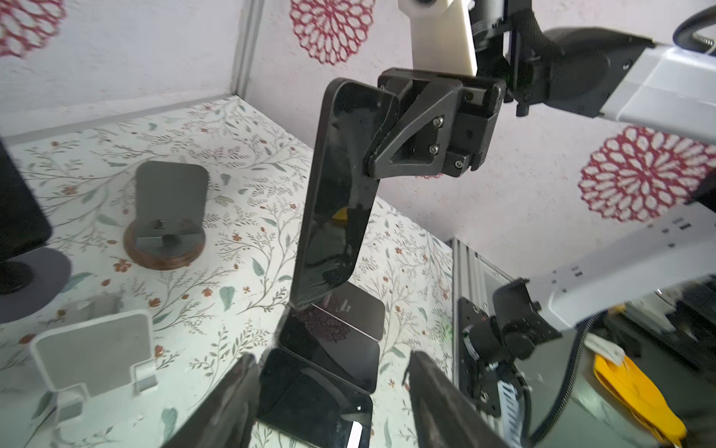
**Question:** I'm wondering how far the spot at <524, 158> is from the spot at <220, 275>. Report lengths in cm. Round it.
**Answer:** 67

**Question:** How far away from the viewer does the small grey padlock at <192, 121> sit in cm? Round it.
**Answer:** not in this picture

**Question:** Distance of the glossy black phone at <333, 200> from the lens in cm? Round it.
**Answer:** 17

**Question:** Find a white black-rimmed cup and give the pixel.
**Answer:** can't see any white black-rimmed cup

